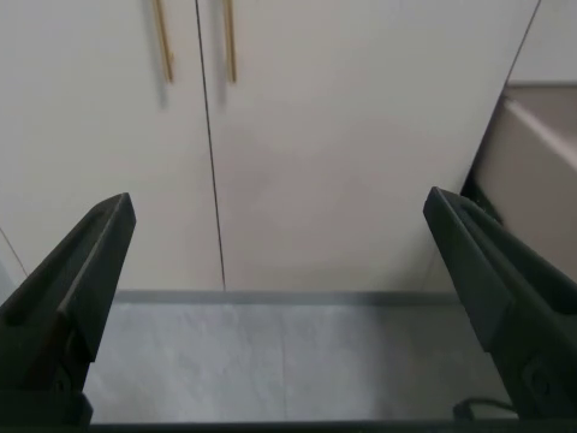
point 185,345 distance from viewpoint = 836 mm
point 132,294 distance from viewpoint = 888 mm
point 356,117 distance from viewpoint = 572 mm
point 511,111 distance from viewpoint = 575 mm
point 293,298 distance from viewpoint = 928 mm
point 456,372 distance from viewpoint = 839 mm
